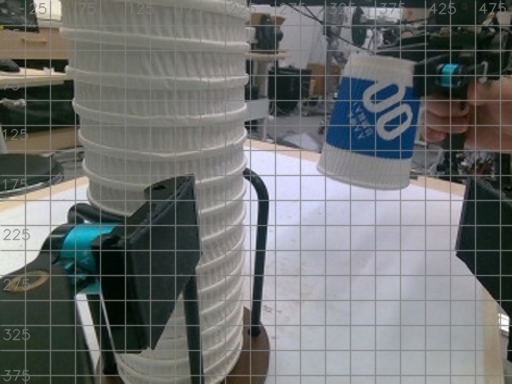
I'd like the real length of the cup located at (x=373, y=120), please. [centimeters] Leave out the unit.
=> 9.1
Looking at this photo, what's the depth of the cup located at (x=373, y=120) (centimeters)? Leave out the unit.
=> 24.8
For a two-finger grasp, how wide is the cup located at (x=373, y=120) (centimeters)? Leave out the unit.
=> 6.4
